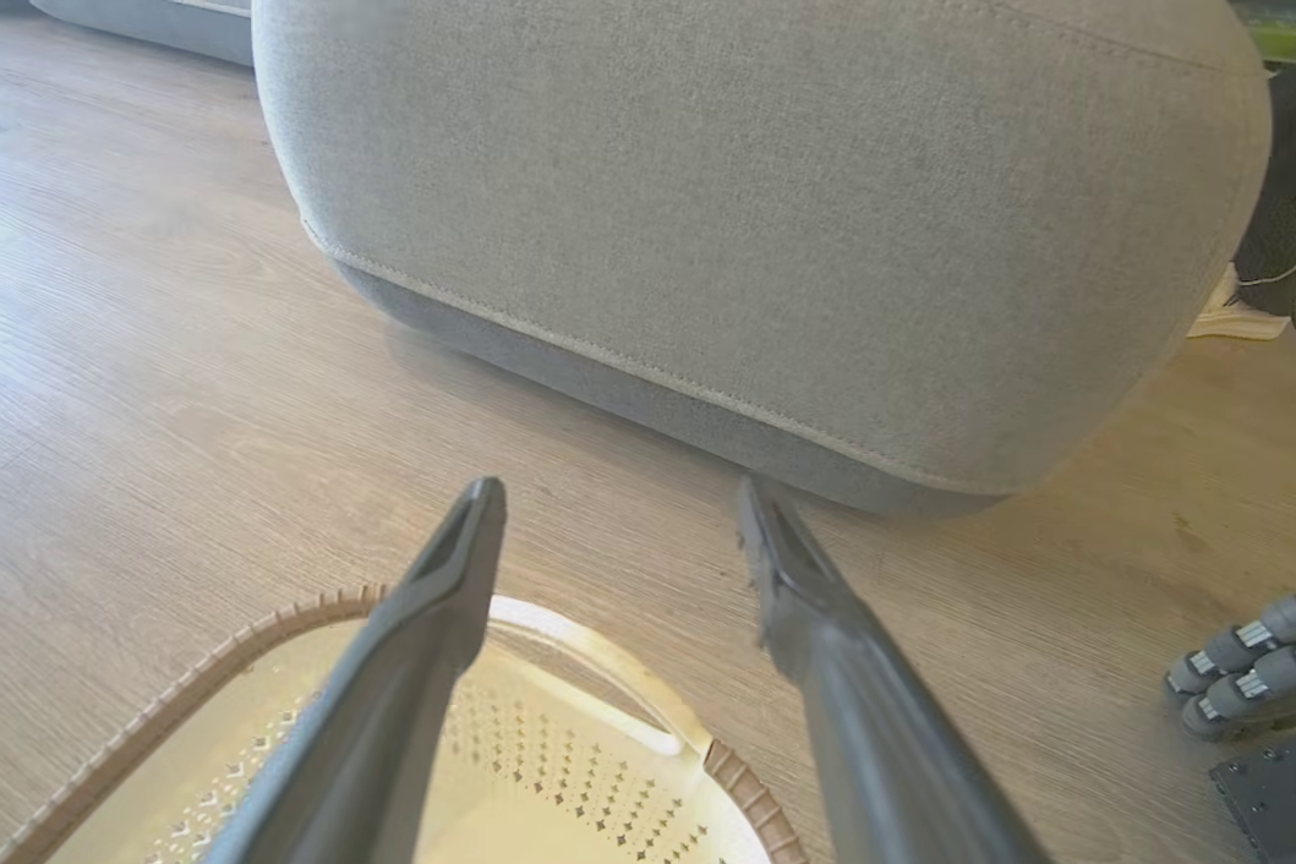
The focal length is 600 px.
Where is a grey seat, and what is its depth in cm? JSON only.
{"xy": [777, 220], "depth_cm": 28.7}
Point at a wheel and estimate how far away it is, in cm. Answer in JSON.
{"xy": [1291, 624], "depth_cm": 27.5}
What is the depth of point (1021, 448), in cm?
32.1
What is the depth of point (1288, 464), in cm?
57.6
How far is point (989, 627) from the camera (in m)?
0.418
